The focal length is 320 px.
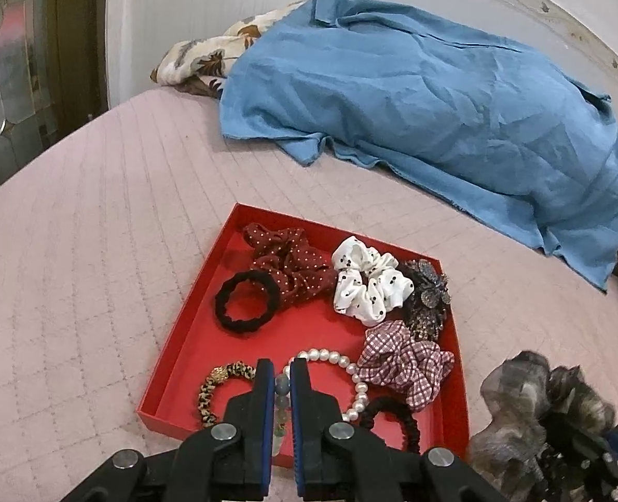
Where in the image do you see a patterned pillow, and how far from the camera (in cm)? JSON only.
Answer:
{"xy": [202, 54], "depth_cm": 60.0}

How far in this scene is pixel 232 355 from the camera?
23.3 centimetres

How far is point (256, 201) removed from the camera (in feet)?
1.316

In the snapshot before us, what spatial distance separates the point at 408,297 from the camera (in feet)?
0.935

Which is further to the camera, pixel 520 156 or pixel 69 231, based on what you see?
pixel 520 156

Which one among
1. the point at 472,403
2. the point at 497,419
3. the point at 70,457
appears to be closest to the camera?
the point at 497,419

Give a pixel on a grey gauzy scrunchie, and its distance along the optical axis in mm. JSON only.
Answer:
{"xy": [529, 415], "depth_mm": 108}

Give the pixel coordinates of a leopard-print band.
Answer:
(209, 387)

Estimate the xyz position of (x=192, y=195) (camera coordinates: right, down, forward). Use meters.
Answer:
(-0.148, -0.074, 0.387)

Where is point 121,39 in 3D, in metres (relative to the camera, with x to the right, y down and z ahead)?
(-0.616, -0.762, 0.781)

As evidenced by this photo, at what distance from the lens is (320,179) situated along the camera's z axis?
48.7cm

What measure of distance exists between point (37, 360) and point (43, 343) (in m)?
0.018

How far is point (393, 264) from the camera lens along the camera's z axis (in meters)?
0.315

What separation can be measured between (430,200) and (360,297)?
0.332 meters

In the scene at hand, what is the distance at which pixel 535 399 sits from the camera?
0.110m

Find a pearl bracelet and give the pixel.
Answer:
[345, 365]

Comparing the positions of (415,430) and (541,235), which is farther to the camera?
(541,235)

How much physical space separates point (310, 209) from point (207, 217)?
0.438 feet

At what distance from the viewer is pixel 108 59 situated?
2.552ft

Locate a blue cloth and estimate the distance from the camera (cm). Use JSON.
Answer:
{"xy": [430, 108], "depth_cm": 50.8}

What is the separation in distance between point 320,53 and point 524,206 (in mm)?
526

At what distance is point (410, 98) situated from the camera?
51.6cm

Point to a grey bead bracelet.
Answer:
(281, 404)
